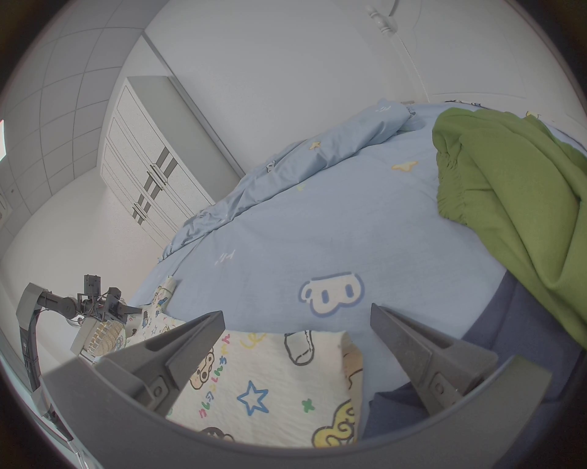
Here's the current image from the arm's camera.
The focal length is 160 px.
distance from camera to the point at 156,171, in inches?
43.5in
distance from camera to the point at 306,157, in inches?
15.6in
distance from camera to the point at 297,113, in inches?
44.1in
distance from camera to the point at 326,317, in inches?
4.1in
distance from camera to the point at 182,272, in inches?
15.4in
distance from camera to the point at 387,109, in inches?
12.2in
